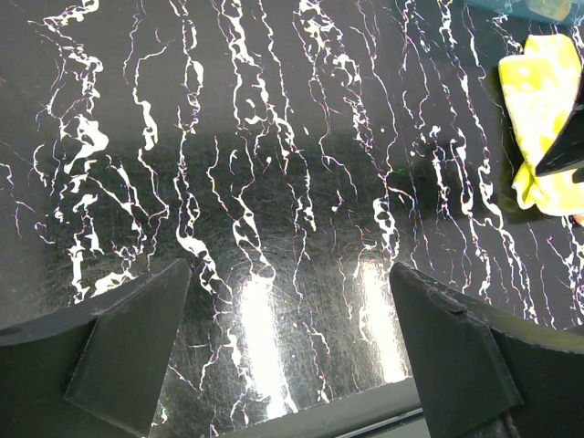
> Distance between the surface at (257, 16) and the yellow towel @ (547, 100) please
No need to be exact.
42 cm
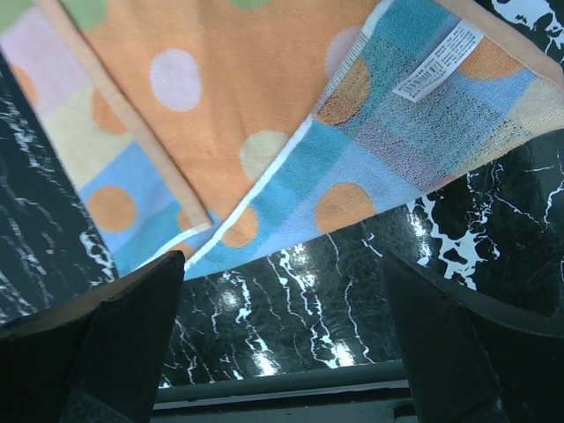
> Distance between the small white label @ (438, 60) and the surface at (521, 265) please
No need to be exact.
16 cm
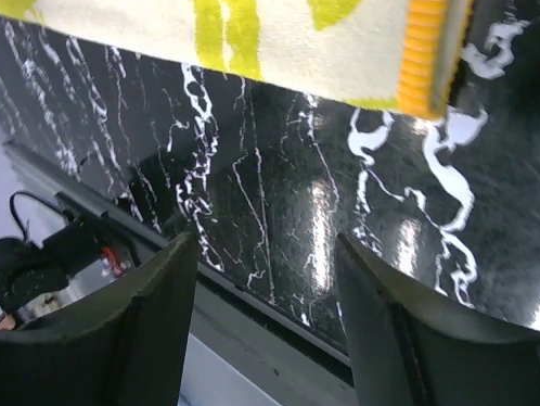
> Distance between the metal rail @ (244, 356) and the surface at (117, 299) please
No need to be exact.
39 cm
